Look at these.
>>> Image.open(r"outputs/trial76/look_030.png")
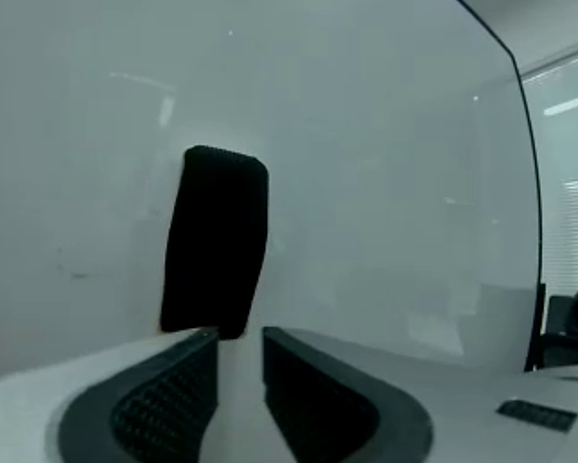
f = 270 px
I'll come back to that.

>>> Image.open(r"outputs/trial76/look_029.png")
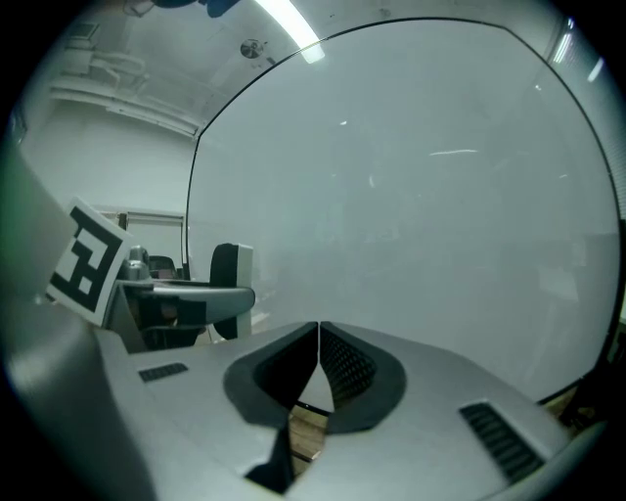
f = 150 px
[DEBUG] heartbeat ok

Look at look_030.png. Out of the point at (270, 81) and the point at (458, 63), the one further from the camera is the point at (458, 63).
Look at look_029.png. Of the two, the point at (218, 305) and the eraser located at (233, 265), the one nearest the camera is the point at (218, 305).
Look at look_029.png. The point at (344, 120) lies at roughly 6.6 inches from the camera.
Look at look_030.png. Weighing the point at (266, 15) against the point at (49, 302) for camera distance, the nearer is the point at (49, 302).
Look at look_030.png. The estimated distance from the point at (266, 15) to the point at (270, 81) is 2.7 inches.
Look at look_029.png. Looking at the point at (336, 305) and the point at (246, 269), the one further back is the point at (336, 305).
